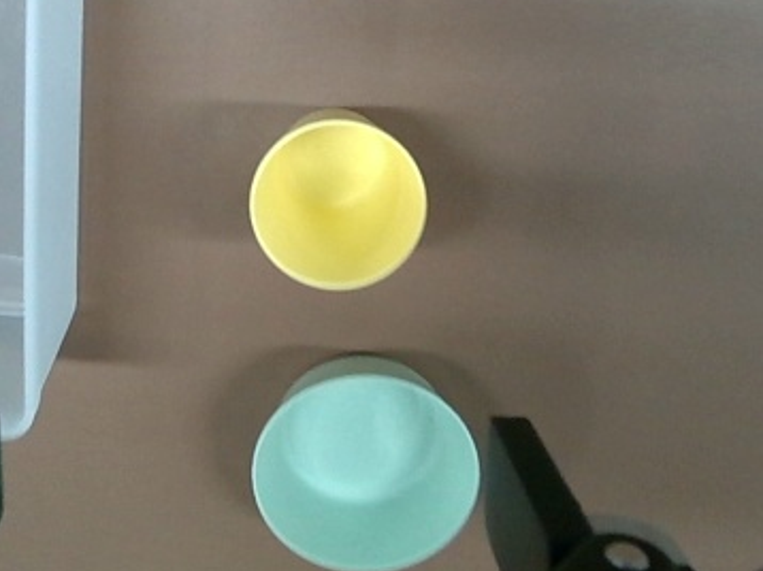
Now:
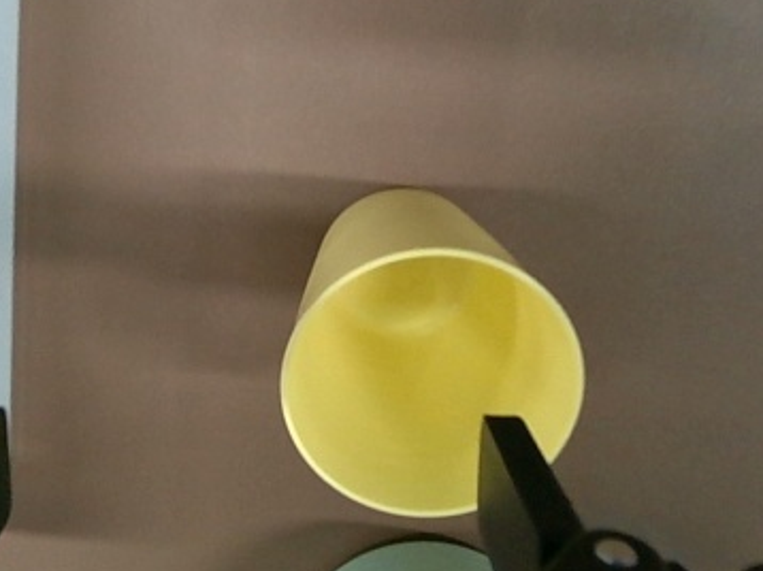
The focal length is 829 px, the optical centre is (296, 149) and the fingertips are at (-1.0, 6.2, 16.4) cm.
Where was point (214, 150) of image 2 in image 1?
[210, 86]
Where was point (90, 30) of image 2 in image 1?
[128, 10]
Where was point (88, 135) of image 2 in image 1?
[126, 77]
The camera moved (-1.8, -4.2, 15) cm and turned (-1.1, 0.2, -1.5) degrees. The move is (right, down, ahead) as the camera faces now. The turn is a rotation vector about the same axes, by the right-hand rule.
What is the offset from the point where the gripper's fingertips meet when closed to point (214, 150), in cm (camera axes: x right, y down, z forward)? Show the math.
Match in image 1: (210, 86)
Lens distortion: small
Corrected for the turn = (210, 86) rotated by (1.1, -0.2, 1.5) degrees = (209, 68)
Disparity in y = 68 - 150 = -82 px
Pixels from centre = 68 - 149 = -81 px
Depth = (focal length · move down - pixels from centre · move ahead) / disparity = (829 · (-4.2) - (-81) · 15) / (-82) = (-3481.8 - (-1215)) / (-82) = -2266.8 / (-82) = 27.6 cm
Right of the camera = (x - centre x) · depth / focal length = (214 - 296) · 27.6 / 829 = -2.7 cm
Down from the camera = (y - centre y) · depth / focal length = (150 - 149) · 27.6 / 829 = 0.0 cm
From the fingertips = (right, down, depth) - fingertips = (-2.7, 0.0, 27.6) - (-1.0, 6.2, 16.4) = (-1.7, -6.2, 11.2) cm
Between the fingers? no
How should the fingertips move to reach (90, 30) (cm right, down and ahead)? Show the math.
Match in image 1: (128, 10)
Lens distortion: small
Corrected for the turn = (128, 10) rotated by (1.1, -0.2, 1.5) degrees = (128, -11)
Disparity in y = -11 - 30 = -41 px
Pixels from centre = -11 - 149 = -160 px
Depth = (focal length · move down - pixels from centre · move ahead) / disparity = (829 · (-4.2) - (-160) · 15) / (-41) = (-3481.8 - (-2400)) / (-41) = -1081.8 / (-41) = 26.4 cm
Right of the camera = (x - centre x) · depth / focal length = (90 - 296) · 26.4 / 829 = -6.6 cm
Down from the camera = (y - centre y) · depth / focal length = (30 - 149) · 26.4 / 829 = -3.8 cm
From the fingertips = (right, down, depth) - fingertips = (-6.6, -3.8, 26.4) - (-1.0, 6.2, 16.4) = (-5.6, -10.0, 10.0) cm
Between the fingers? no
